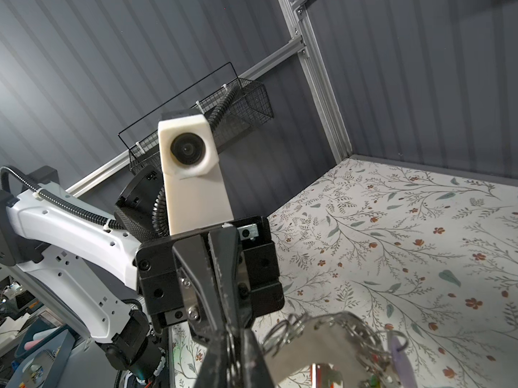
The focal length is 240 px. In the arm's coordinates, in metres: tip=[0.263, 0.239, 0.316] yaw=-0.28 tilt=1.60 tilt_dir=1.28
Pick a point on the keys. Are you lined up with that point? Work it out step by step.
Keys: pixel (232, 371)
Where the gripper would land if it went straight down: below the image
Gap right in the image ~ 0.006 m
Gap up in the image ~ -0.019 m (as if seen from straight overhead; perspective puts the point's pixel above the landing spot)
Image right, in the arm's axes = (cos(yaw), sin(yaw)) = (cos(-0.28), sin(-0.28)) = (0.961, -0.276)
Image up, in the arm's axes = (-sin(yaw), cos(yaw)) = (0.276, 0.961)
Move = gap right * image right + gap up * image up = 0.006 * (0.961, -0.276) + (-0.019) * (0.276, 0.961) = (0.001, -0.020) m
Goal = tip + move = (0.263, 0.239) + (0.001, -0.020) = (0.264, 0.219) m
Length of the move = sqrt(0.001**2 + (-0.020)**2) = 0.02002 m
Lined up (within 0.02 m)? 0.02002 >= 0.02, so no
